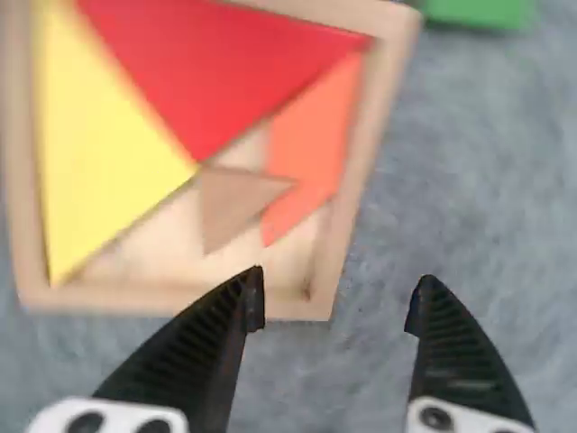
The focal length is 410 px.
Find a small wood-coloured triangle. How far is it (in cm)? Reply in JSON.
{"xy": [230, 203], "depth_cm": 16.2}
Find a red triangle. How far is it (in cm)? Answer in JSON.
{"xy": [208, 73], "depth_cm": 13.9}
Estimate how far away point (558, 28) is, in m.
0.161
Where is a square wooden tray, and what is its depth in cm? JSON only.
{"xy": [365, 172], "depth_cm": 16.8}
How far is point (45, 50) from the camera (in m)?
0.128
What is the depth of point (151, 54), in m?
0.133
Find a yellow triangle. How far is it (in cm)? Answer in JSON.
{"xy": [91, 153], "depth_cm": 14.3}
